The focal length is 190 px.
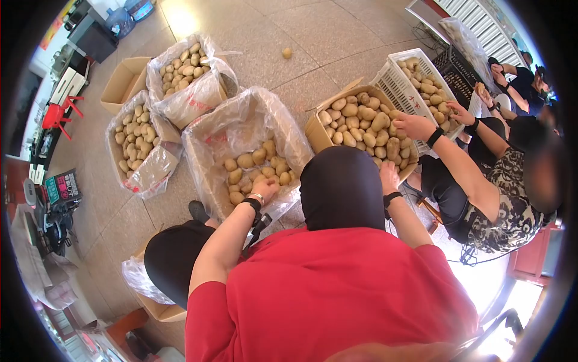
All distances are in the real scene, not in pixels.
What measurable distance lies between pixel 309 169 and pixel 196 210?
0.597m

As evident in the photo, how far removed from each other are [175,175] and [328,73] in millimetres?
948

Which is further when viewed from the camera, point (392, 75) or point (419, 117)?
point (392, 75)

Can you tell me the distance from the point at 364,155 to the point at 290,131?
12.47 inches

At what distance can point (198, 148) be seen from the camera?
0.597 meters

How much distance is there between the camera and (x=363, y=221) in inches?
13.11

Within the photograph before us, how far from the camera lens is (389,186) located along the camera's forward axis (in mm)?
516

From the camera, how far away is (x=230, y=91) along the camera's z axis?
2.827ft

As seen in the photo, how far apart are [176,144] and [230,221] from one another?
52.9cm

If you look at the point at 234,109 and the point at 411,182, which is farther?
the point at 411,182

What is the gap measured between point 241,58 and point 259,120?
0.492m

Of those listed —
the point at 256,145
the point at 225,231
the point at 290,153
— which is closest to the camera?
the point at 225,231

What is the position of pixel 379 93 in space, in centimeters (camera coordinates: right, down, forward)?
(38.9, -37.2, 64.5)

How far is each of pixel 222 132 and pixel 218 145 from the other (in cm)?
6.0

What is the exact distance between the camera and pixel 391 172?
21.12 inches

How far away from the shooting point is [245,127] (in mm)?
783

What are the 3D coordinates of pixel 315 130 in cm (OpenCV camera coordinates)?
(10.4, -18.6, 65.6)

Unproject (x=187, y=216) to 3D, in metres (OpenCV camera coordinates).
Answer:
(-0.479, 0.167, 0.784)

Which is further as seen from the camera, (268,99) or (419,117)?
(268,99)

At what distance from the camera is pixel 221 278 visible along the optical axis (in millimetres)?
267

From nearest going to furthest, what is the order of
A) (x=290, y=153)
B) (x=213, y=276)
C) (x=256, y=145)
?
(x=213, y=276)
(x=290, y=153)
(x=256, y=145)

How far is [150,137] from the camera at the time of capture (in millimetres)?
639

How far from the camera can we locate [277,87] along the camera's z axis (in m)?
0.829
